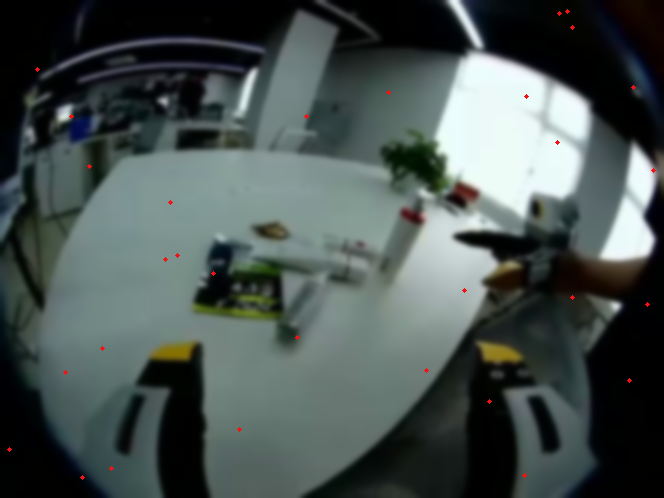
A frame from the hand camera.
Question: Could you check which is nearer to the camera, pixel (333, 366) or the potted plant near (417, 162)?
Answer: Pixel (333, 366).

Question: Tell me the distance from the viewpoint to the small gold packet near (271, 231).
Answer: About 413 millimeters.

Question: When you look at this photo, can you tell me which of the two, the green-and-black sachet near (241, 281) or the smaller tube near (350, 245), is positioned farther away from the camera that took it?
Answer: The smaller tube.

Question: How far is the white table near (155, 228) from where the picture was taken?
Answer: About 307 millimeters.

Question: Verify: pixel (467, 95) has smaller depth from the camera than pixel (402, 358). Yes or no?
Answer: No.

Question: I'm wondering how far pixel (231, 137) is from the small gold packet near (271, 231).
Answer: About 3396 millimeters.

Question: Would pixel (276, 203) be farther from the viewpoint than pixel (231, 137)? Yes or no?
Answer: No.

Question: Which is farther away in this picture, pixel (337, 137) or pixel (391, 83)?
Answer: Pixel (337, 137).

